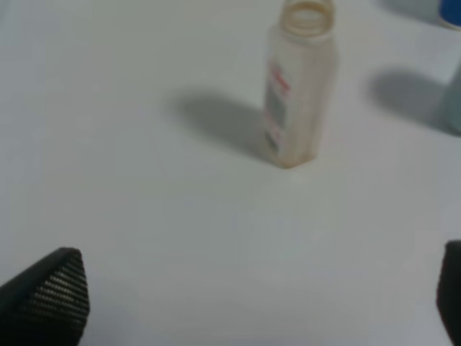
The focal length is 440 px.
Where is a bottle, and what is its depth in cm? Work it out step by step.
Location: (299, 82)
Edge pixels: (265, 81), (333, 85)
Apparent size = sqrt((333 - 265)**2 + (85 - 81)**2) = 68 px
Real size ~ 5.1 cm
Depth = focal length * real size / apparent size = 440 * 5.1 / 68 = 33.0 cm
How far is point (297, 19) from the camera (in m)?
0.28
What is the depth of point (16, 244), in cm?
34.7
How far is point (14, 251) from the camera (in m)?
0.34
